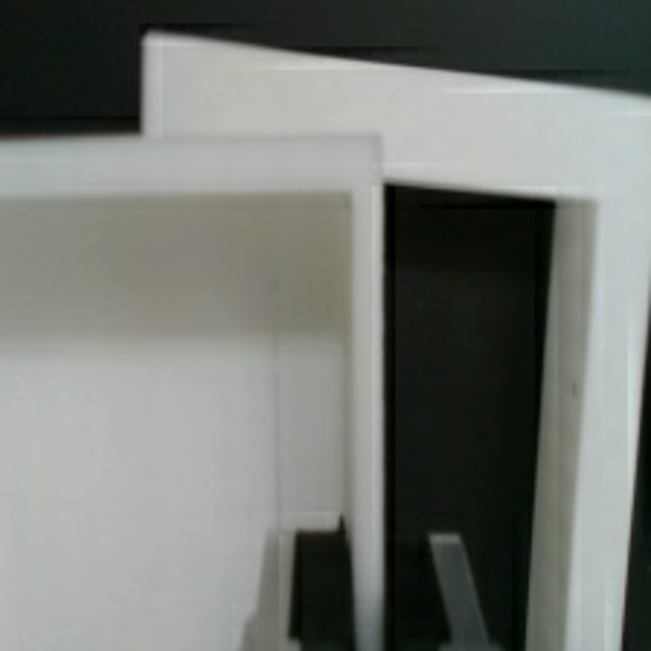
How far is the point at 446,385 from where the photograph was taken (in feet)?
0.61

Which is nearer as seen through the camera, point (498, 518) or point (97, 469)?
point (97, 469)

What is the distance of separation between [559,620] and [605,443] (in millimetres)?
42

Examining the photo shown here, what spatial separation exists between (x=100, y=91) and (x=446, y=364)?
146 mm

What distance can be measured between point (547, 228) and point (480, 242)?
0.03 metres

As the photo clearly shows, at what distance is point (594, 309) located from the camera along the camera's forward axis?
15.4 cm

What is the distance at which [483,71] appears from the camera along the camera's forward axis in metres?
0.17

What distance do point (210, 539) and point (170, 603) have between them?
0.02 m

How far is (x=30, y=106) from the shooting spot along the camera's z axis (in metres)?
0.17

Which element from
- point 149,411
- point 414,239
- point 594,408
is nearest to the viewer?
point 149,411

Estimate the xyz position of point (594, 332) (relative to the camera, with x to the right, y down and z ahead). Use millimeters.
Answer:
(88, 2, 154)

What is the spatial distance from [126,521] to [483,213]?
0.460ft

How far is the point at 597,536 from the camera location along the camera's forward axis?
0.524ft

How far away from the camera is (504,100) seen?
0.15m

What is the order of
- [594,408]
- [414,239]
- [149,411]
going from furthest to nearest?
[414,239], [594,408], [149,411]

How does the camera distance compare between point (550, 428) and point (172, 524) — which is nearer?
point (172, 524)

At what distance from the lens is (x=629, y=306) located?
0.504 ft

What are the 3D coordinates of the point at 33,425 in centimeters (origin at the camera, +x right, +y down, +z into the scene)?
(-8.6, 1.7, 13.4)

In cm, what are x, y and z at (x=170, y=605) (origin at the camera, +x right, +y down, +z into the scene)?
(-4.8, 4.8, 13.8)

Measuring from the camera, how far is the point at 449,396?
185mm

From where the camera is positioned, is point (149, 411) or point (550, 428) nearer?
point (149, 411)

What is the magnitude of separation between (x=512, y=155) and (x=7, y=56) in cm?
18.5

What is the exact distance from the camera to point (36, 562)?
0.14 m
